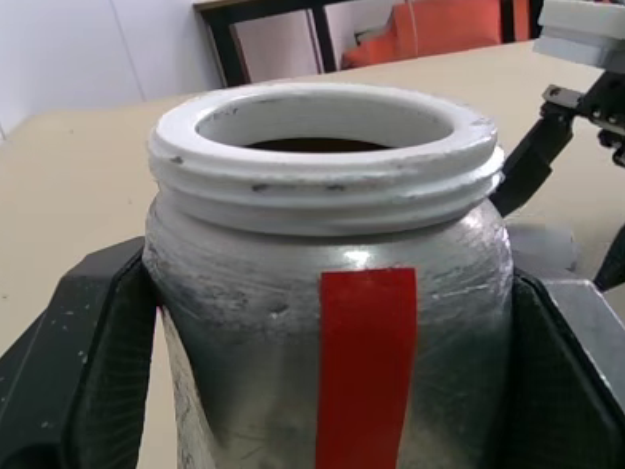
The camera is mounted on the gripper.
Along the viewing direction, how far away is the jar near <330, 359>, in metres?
Close to 0.067 metres.
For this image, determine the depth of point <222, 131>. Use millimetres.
Estimated at 89 millimetres.
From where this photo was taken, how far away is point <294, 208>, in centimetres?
6.6 centimetres.
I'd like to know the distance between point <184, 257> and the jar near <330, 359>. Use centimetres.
Somewhere around 2.1 centimetres.
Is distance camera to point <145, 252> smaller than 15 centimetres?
yes
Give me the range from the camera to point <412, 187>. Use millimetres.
Estimated at 67 millimetres.
